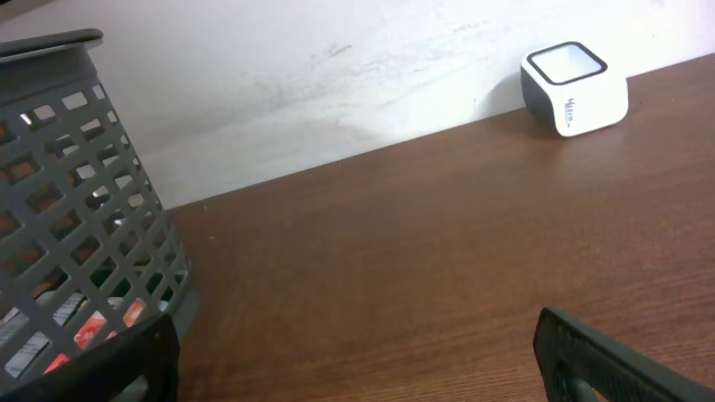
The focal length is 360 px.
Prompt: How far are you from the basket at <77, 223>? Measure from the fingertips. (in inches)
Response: about 11.1 inches

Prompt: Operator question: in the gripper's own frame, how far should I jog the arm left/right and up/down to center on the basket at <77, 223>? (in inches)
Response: 8.5 inches to the left / 2.5 inches down

